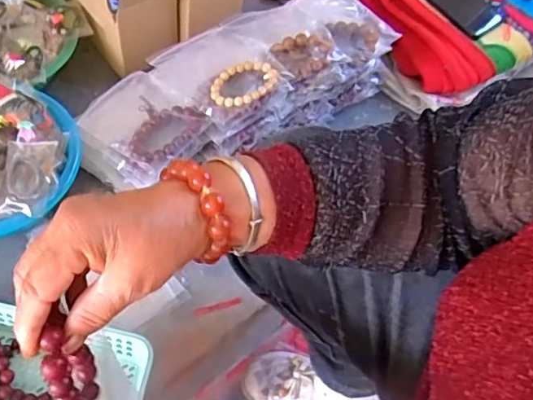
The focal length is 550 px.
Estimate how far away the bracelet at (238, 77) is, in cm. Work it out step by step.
Edge pixels: (210, 101), (276, 69)
Actual span ~ 9.0 cm
Span in pixels = sqrt((276 - 210)**2 + (101 - 69)**2) = 73 px
Depth = focal length * actual span / span in pixels = 550 * 9.0 / 73 = 67.8 cm
